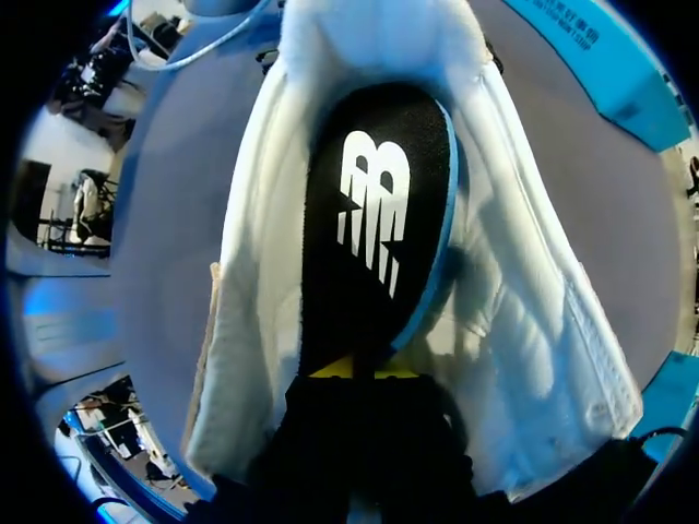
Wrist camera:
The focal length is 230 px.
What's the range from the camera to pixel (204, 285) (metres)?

I'd estimate 0.141 metres.

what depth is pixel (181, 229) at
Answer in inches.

It's roughly 5.7 inches from the lens.

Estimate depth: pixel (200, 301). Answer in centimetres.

It's about 14.1 centimetres away.

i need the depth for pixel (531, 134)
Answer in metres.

It's about 0.123 metres away.

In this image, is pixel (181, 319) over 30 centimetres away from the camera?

No.

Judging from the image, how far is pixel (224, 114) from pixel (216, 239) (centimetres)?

roughly 12.0 centimetres

